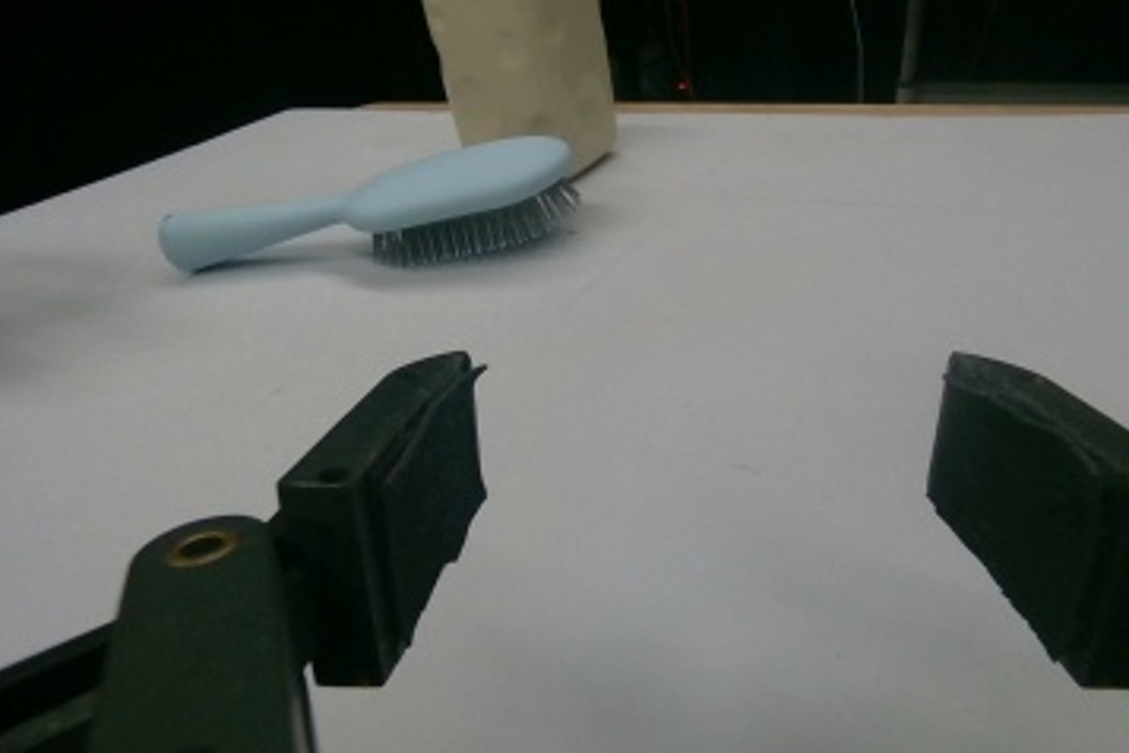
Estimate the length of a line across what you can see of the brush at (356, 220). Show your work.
Physical size ~ 21.4 cm
Edge pixels: (165, 255), (566, 183)
Apparent size = sqrt((566 - 165)**2 + (255 - 183)**2) = 407 px
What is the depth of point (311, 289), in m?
0.34
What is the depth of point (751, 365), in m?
0.24
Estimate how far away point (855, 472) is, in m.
0.19
